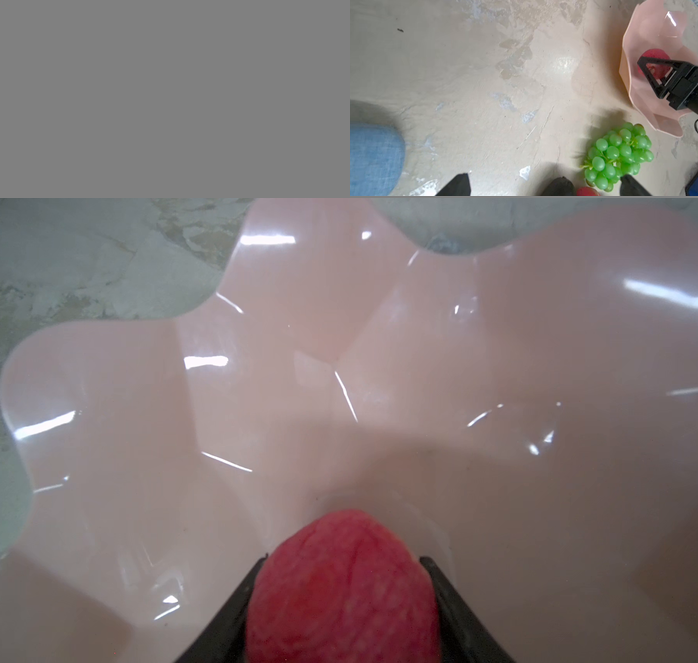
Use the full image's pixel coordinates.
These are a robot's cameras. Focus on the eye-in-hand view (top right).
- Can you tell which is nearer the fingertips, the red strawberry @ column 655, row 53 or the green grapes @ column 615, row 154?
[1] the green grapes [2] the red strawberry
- [1]
